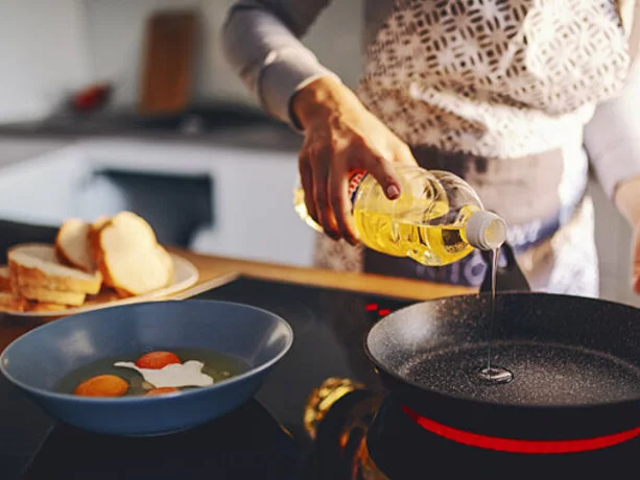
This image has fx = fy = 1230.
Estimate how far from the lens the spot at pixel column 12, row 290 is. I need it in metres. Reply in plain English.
In this image, the depth of the spot at pixel column 12, row 290 is roughly 1.31 m.
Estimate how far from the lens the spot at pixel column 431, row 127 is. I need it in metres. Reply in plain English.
In this image, the depth of the spot at pixel column 431, row 127 is roughly 1.43 m.
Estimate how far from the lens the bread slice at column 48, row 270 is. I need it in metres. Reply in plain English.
In this image, the depth of the bread slice at column 48, row 270 is roughly 1.28 m.
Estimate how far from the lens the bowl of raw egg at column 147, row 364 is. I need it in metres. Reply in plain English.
In this image, the depth of the bowl of raw egg at column 147, row 364 is roughly 1.05 m.
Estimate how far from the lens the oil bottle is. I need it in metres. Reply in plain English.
In this image, the depth of the oil bottle is roughly 1.17 m.
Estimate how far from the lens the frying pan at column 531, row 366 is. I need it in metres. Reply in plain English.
In this image, the depth of the frying pan at column 531, row 366 is roughly 1.07 m.
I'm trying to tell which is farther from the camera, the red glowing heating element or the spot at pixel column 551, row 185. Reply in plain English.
Depth comparison of the red glowing heating element and the spot at pixel column 551, row 185: the farther is the spot at pixel column 551, row 185.
